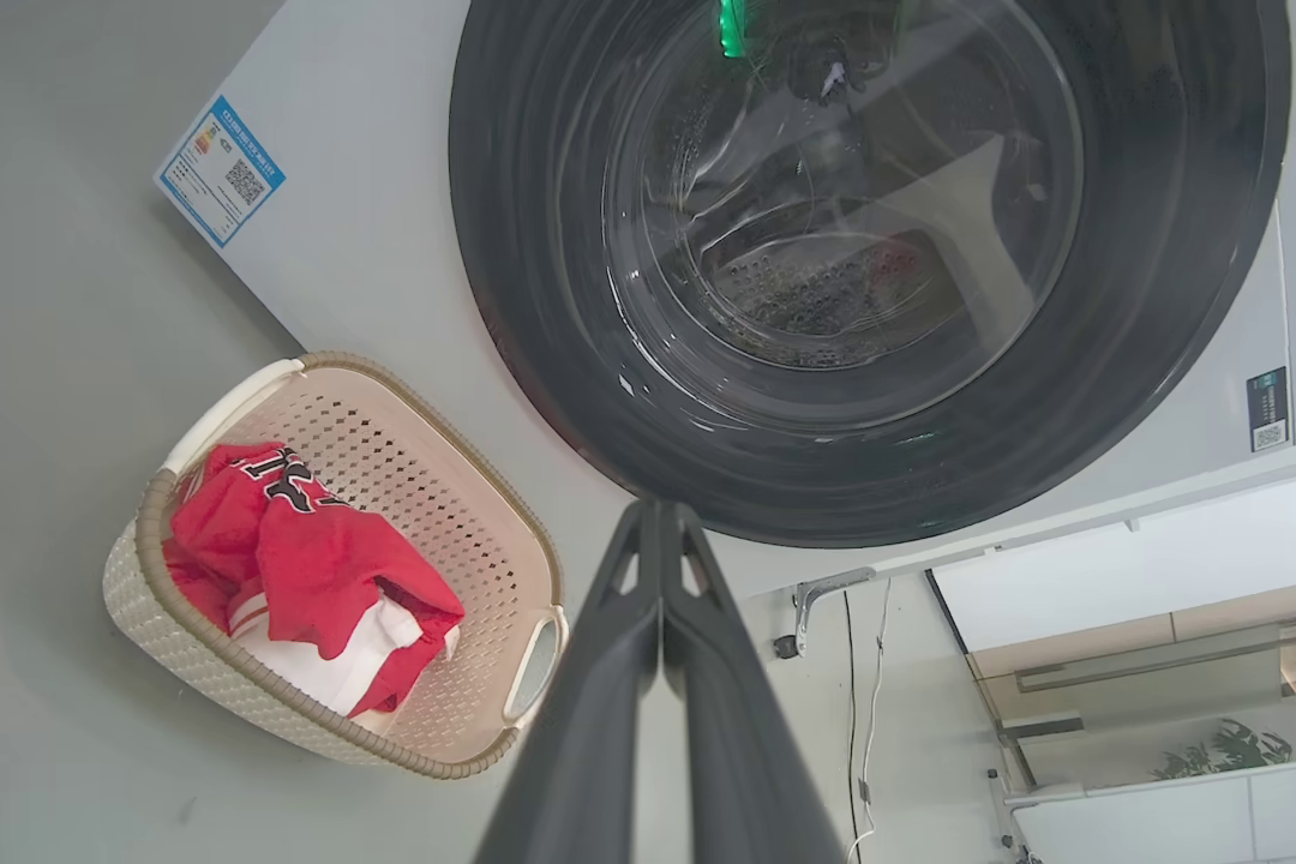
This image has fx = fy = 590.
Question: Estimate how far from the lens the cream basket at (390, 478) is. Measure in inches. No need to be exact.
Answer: 19

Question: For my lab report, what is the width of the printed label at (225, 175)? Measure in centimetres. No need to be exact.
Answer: 6

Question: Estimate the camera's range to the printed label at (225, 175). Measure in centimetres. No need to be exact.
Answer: 40

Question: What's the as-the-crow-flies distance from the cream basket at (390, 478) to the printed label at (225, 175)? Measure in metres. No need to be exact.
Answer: 0.25

